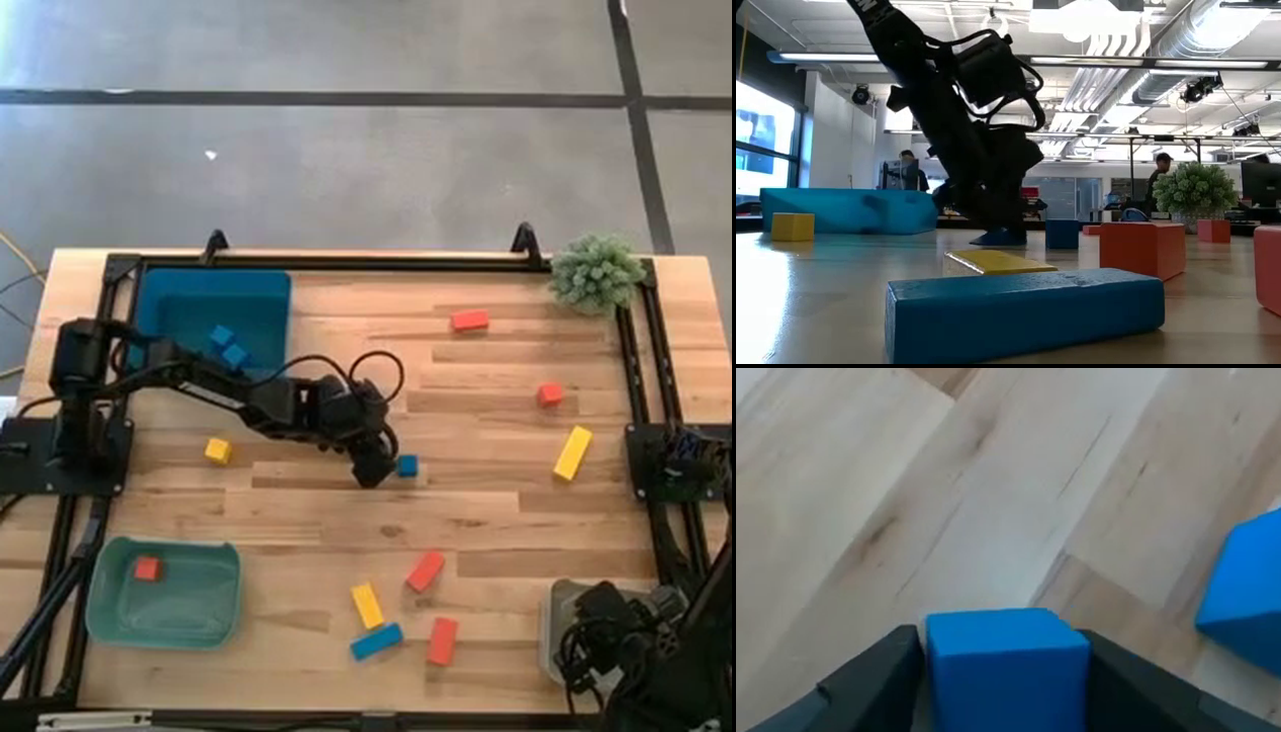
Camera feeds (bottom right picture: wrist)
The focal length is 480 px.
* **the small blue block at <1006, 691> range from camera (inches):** 3.4
